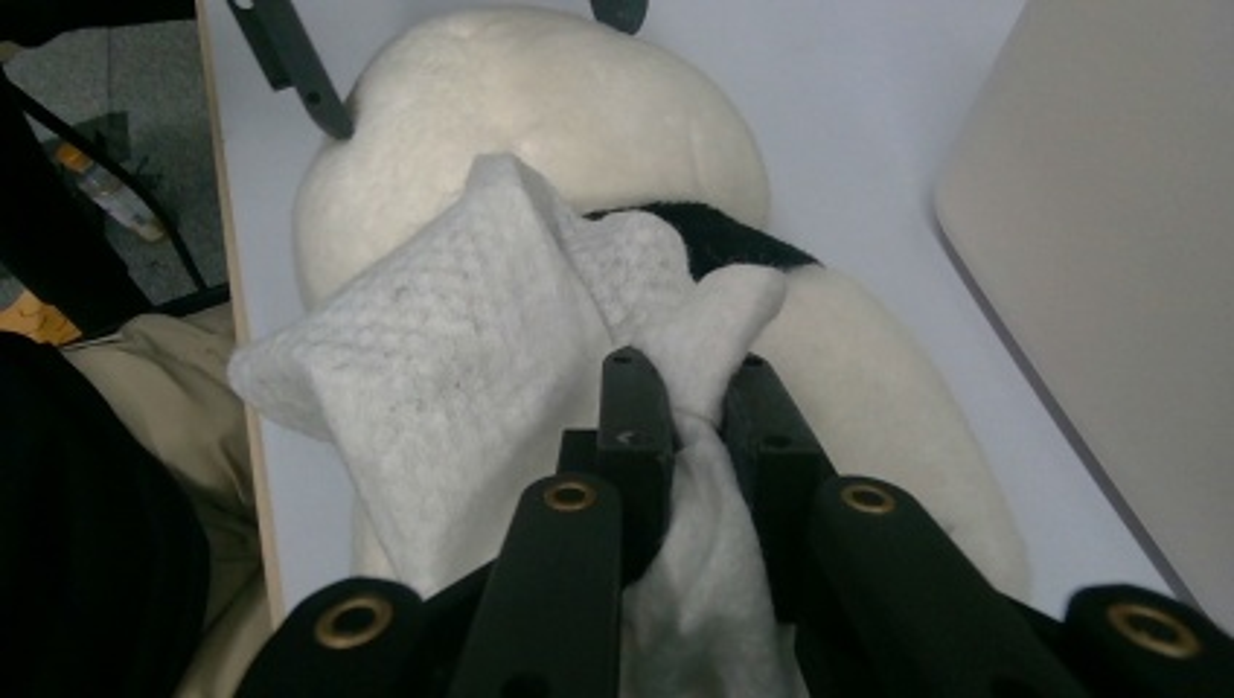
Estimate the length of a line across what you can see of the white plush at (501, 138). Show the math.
Real span ≈ 12.3 cm
Endpoints: (310, 173), (725, 98)
Span in pixels = √((725 - 310)² + (173 - 98)²) = 422 px
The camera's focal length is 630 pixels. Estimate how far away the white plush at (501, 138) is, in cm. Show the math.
Depth = focal length · real span / span in pixels = 630 · 12.3 / 422 = 18.4 cm
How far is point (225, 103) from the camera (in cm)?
31.9
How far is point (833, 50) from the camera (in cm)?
31.9
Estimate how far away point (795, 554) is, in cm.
7.9
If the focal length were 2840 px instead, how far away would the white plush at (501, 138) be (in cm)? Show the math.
Depth = focal length · real span / span in pixels = 2840 · 12.3 / 422 = 82.8 cm
